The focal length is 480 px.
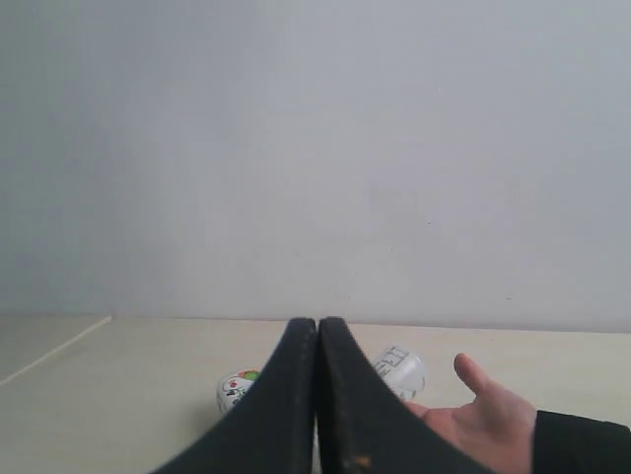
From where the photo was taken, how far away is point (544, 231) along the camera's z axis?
654 mm

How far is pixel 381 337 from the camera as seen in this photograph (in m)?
0.77

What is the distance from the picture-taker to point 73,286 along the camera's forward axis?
1.15 metres

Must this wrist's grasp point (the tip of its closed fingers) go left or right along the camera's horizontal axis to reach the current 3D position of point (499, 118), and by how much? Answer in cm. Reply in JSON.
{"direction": "right", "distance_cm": 23.8}

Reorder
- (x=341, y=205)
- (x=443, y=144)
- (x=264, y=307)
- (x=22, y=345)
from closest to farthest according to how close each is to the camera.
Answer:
(x=443, y=144) → (x=341, y=205) → (x=264, y=307) → (x=22, y=345)

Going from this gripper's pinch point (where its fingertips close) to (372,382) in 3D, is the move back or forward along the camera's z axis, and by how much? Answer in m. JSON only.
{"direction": "back", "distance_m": 0.034}

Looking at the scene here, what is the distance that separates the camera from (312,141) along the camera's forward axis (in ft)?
2.49

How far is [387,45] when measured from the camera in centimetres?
66.2

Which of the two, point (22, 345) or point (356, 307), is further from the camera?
point (22, 345)

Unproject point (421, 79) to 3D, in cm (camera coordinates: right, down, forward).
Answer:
(14.5, -18.6, 65.8)

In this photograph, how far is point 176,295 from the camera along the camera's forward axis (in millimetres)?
1010

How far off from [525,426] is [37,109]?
1012mm

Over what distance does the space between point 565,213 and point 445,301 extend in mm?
216

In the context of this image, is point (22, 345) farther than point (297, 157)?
Yes

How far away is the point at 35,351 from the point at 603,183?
1061 mm

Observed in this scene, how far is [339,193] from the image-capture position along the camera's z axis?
769 millimetres

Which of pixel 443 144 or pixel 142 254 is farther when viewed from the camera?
pixel 142 254

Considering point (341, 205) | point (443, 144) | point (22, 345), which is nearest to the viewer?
point (443, 144)

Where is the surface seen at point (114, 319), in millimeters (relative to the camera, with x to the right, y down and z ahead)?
(-445, 227, 1094)

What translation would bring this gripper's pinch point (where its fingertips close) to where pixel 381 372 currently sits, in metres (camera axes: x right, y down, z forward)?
(0.076, 0.146, 0.444)

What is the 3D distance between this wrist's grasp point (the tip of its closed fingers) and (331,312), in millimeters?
743

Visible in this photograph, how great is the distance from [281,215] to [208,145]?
6.98 inches

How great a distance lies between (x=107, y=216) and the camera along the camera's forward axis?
1016mm

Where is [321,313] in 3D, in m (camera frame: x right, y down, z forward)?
(0.014, 0.170, 0.861)

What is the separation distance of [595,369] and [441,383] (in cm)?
17.9

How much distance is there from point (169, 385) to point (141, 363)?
0.12 meters

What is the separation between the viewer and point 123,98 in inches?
34.80
